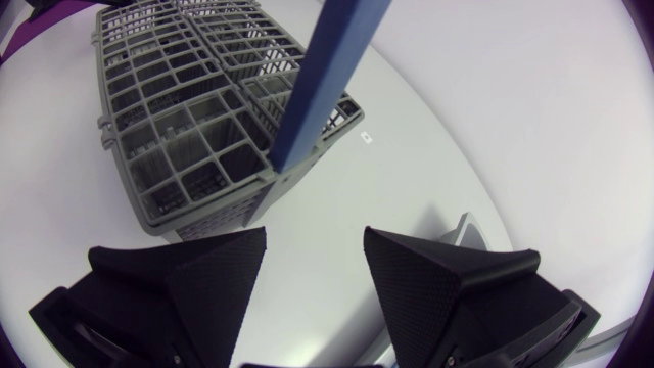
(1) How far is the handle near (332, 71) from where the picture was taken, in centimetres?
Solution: Approximately 6.9 centimetres.
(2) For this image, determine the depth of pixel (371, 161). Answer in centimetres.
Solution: Approximately 31.6 centimetres.
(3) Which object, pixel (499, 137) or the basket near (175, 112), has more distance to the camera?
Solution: Pixel (499, 137).
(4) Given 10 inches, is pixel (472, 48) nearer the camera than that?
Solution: No.
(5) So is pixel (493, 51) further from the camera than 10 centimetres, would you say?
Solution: Yes.
